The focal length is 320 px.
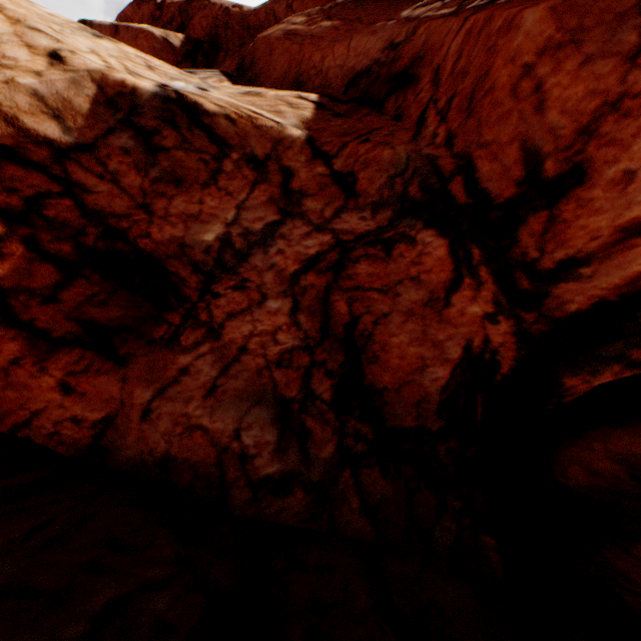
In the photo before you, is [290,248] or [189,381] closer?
[189,381]

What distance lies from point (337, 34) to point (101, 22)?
11.3 meters

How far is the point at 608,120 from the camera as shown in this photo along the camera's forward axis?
11.5 feet

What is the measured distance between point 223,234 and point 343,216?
188 cm

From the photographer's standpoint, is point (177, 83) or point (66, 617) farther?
point (177, 83)

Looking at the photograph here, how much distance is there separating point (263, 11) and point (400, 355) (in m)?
16.4

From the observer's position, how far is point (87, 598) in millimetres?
2750

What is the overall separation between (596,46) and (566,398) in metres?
4.43

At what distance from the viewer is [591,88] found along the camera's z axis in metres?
3.53

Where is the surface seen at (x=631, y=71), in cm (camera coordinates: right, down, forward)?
(331, -265, 341)

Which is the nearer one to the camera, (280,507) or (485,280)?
(280,507)

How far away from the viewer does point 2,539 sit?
3.01 metres

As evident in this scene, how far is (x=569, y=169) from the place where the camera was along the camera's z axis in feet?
12.5

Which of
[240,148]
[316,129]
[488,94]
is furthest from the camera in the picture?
[316,129]

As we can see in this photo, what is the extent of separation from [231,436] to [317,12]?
42.0 ft

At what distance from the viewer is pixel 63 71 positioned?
433 cm

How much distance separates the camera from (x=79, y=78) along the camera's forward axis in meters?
4.40

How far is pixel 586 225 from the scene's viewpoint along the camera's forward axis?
3.87m

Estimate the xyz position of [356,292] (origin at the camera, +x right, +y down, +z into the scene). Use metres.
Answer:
(0.54, -0.42, 4.88)

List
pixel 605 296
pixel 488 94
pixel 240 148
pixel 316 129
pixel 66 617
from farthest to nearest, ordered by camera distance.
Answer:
pixel 316 129, pixel 240 148, pixel 488 94, pixel 605 296, pixel 66 617

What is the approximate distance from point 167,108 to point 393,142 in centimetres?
351

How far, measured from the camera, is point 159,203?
15.4 ft

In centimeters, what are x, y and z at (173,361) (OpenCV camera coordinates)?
(-206, 57, 451)
